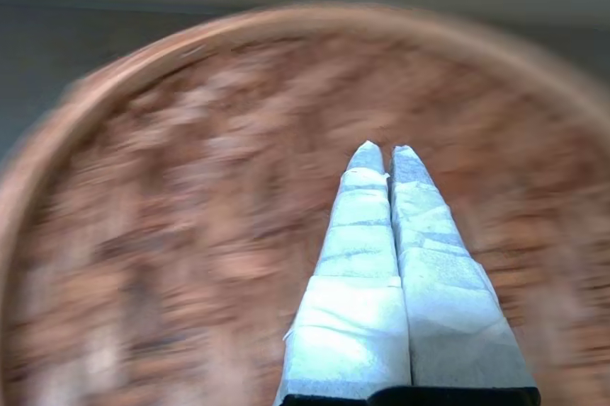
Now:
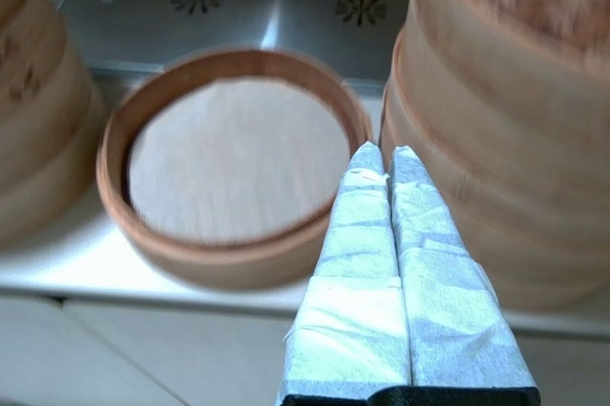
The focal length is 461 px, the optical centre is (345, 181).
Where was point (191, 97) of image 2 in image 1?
out of view
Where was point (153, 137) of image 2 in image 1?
out of view
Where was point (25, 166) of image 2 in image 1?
out of view
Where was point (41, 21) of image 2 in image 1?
out of view
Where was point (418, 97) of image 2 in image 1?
out of view
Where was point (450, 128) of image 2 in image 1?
out of view
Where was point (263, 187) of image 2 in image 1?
out of view
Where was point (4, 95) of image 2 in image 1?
out of view
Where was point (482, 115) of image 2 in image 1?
out of view
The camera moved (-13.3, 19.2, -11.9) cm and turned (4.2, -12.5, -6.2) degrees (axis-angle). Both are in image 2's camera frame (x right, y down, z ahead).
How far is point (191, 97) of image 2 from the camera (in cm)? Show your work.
In image 1: out of view, so can't triangulate
Estimated depth ≈ 51.5 cm
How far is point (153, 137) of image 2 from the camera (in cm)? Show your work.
In image 1: out of view, so can't triangulate
Estimated depth ≈ 48.5 cm
